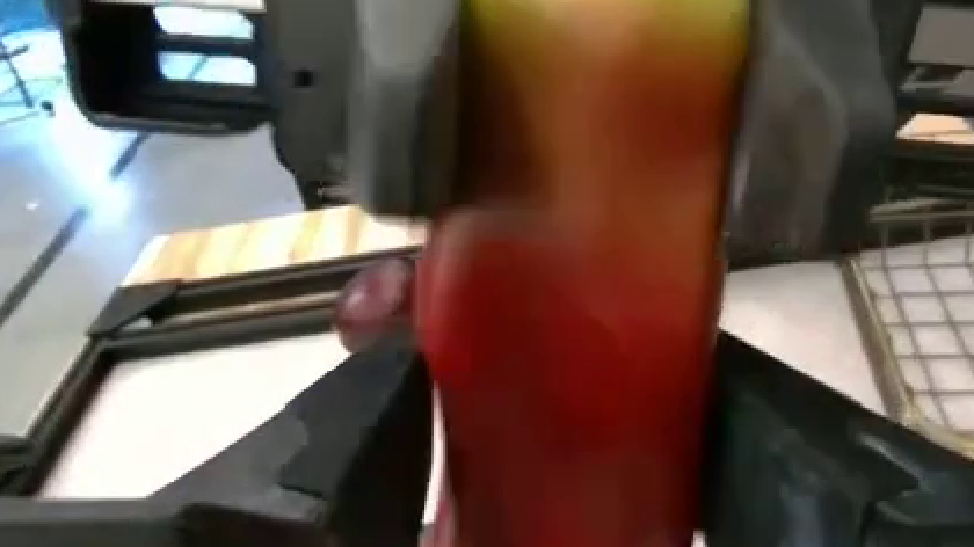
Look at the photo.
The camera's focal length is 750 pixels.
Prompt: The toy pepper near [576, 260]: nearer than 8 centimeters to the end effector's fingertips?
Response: yes

